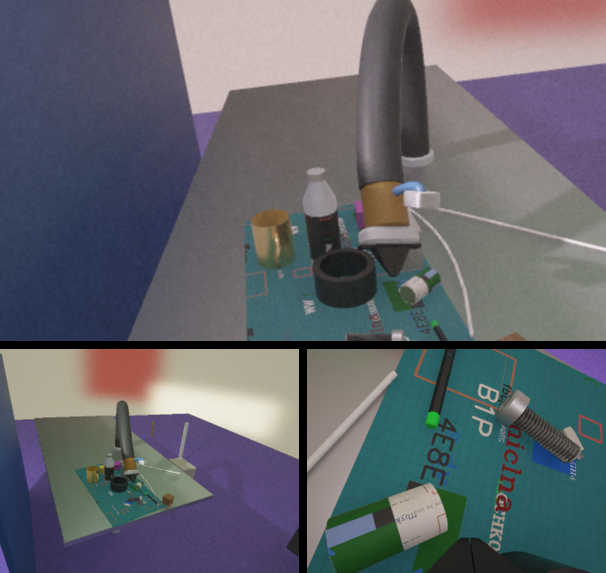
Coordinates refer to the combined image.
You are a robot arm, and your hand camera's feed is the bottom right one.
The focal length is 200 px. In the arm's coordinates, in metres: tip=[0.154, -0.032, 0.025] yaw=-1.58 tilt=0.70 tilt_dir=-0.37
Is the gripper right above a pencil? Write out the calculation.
Pencil: at (442, 380)
Where the gripper would land if lowered vertically: (447, 531)
Offset right in the image ≈ -0.009 m
Offset up in the image ≈ 0.121 m
Image right, in the arm's axes = (cos(yaw), sin(yaw)) = (cos(-1.58), sin(-1.58)) = (-0.009, -1.000)
Image up, in the arm's axes = (-sin(yaw), cos(yaw)) = (1.000, -0.009)
Move = offset right × image right + offset up × image up = -0.009 × (-0.009, -1.000) + 0.121 × (1.000, -0.009) = (0.121, 0.008) m
Target = tip + move = (0.154, -0.032) + (0.121, 0.008) = (0.275, -0.024) m
Length of the move = √(0.121² + 0.008²) = 0.121 m
Lined up (within 0.02 m)? 0.121 ≥ 0.02, so no
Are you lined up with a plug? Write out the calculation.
Plug: at (574, 438)
Where the gripper would land if lowered vertically: (447, 531)
Offset right in the image ≈ 0.125 m
Offset up in the image ≈ 0.084 m
Image right, in the arm's axes = (cos(yaw), sin(yaw)) = (cos(-1.58), sin(-1.58)) = (-0.009, -1.000)
Image up, in the arm's axes = (-sin(yaw), cos(yaw)) = (1.000, -0.009)
Move = offset right × image right + offset up × image up = 0.125 × (-0.009, -1.000) + 0.084 × (1.000, -0.009) = (0.083, -0.126) m
Target = tip + move = (0.154, -0.032) + (0.083, -0.126) = (0.237, -0.158) m
Length of the move = √(0.083² + (-0.126)²) = 0.151 m
Lined up (within 0.02 m)? 0.151 ≥ 0.02, so no
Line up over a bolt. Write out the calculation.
Bolt: at (535, 427)
Where the gripper would land if lowered vertically: (447, 531)
Offset right in the image ≈ 0.069 m
Offset up in the image ≈ 0.083 m
Image right, in the arm's axes = (cos(yaw), sin(yaw)) = (cos(-1.58), sin(-1.58)) = (-0.009, -1.000)
Image up, in the arm's axes = (-sin(yaw), cos(yaw)) = (1.000, -0.009)
Move = offset right × image right + offset up × image up = 0.069 × (-0.009, -1.000) + 0.083 × (1.000, -0.009) = (0.082, -0.070) m
Target = tip + move = (0.154, -0.032) + (0.082, -0.070) = (0.236, -0.102) m
Length of the move = √(0.082² + (-0.070)²) = 0.108 m
Lined up before the move (within 0.02 m)? 0.108 ≥ 0.02, so no
